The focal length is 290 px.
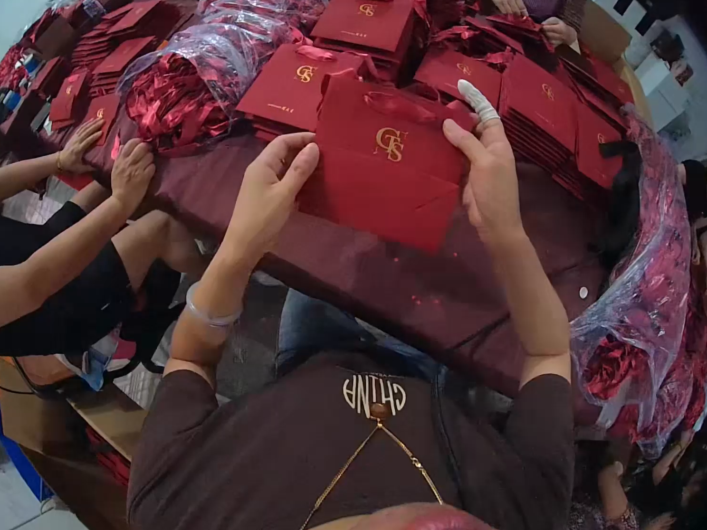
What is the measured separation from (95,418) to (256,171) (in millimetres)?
812

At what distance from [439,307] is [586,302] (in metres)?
0.309

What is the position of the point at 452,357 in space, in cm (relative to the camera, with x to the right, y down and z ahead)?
(15.0, 13.5, 40.1)

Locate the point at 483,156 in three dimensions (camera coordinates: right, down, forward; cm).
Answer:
(11.1, -9.0, 21.4)

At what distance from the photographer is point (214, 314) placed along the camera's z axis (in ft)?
0.925

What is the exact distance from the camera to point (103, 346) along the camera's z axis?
53.8 cm

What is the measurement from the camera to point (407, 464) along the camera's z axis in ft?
0.595

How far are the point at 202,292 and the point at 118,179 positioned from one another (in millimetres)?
329

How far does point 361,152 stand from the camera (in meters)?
0.260

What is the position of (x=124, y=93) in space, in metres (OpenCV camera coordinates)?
(-0.459, -0.372, 0.385)

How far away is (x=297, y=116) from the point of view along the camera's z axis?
1.137 feet

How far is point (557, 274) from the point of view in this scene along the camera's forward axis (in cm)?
41.6

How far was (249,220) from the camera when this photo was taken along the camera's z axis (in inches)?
9.40

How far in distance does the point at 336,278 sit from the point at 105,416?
0.751m

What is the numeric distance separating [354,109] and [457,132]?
9.7 cm

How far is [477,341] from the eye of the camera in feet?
1.312

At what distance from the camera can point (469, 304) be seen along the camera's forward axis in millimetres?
391
